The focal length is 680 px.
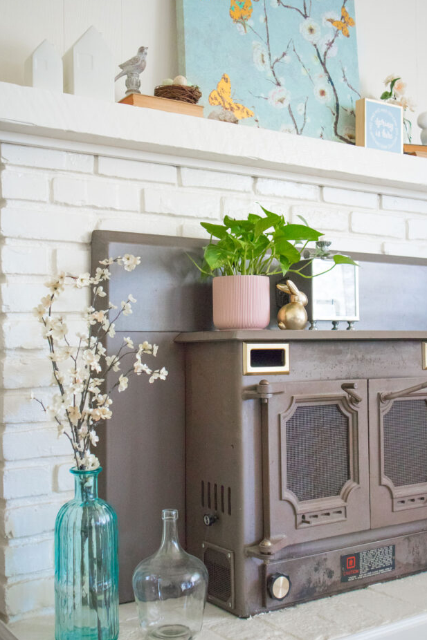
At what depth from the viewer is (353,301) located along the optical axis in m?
2.20

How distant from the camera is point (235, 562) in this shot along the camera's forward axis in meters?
1.78

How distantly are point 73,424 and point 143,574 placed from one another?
41 centimetres

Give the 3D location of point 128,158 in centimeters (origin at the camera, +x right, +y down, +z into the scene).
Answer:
(-25, -48, 204)

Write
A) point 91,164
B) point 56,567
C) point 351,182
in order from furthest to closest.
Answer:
point 351,182 > point 91,164 > point 56,567

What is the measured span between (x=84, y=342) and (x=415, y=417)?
3.35 feet

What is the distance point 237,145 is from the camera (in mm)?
2107

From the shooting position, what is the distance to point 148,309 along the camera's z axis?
2.00 metres

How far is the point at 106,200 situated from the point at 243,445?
0.82 meters

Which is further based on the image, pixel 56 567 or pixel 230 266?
pixel 230 266

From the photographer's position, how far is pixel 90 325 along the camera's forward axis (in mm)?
1932

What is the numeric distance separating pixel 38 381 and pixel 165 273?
49 cm

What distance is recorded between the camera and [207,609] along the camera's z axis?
1.83m

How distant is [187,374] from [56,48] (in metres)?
1.06

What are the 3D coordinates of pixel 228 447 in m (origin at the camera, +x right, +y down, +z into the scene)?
(0.04, 0.34, 1.82)

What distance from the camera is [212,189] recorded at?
219 cm

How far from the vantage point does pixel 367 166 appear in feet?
7.73

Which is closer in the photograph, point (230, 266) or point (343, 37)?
point (230, 266)

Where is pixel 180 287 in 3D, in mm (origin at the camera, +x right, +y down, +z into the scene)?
(-99, -97, 2064)

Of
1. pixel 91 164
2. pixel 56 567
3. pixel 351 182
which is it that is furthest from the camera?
pixel 351 182

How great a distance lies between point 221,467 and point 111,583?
0.41m

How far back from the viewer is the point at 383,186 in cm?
252

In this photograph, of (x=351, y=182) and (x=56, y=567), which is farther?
(x=351, y=182)
